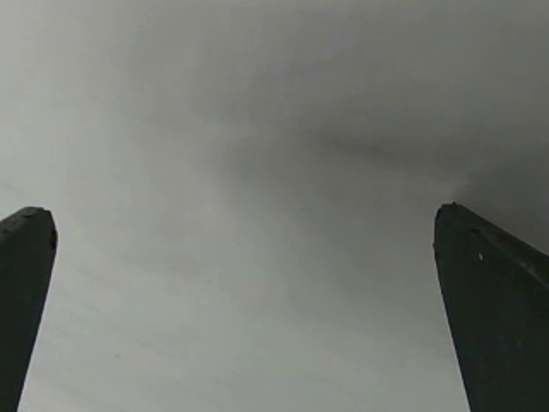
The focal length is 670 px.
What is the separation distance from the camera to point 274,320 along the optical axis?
20.4 cm

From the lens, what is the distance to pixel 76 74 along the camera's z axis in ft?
0.635

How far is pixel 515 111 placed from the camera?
0.446 feet

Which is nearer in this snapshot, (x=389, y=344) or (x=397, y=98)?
(x=397, y=98)

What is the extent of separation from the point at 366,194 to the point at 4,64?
4.85 inches

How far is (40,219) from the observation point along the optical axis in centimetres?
14.3

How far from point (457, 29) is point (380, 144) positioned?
33 mm

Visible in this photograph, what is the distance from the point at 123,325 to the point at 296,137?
115 millimetres

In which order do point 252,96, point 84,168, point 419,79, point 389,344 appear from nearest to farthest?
point 419,79
point 252,96
point 389,344
point 84,168

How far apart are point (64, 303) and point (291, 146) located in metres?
0.133

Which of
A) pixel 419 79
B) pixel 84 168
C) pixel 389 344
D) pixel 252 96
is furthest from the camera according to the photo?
pixel 84 168

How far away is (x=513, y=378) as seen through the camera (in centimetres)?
10.4

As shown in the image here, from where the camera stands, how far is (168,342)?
23.7 cm

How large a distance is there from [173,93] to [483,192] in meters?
0.083

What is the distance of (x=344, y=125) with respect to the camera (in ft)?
0.517

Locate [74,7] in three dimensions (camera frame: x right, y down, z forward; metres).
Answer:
(-0.055, -0.055, 0.180)

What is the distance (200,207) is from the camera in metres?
0.196

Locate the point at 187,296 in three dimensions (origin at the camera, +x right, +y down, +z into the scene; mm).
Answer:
(-28, 28, 219)

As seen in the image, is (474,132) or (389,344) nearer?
(474,132)

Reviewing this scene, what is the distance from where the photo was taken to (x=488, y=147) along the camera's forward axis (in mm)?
143

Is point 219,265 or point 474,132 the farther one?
point 219,265

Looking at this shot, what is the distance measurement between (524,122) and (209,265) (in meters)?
0.105

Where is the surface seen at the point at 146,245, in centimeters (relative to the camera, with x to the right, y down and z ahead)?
(-4.1, 1.2, 21.6)
